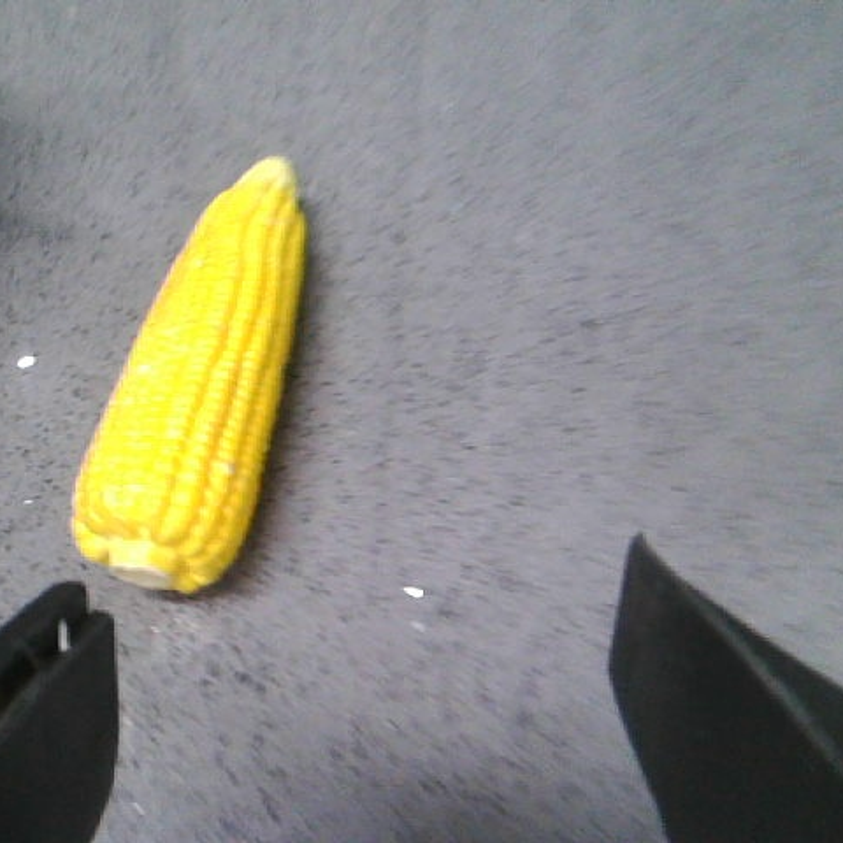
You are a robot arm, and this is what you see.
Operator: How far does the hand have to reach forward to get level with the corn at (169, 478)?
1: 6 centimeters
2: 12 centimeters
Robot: 2
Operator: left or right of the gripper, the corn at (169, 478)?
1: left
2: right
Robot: 1
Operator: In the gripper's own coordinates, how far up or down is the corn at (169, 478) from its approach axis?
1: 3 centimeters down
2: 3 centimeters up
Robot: 1
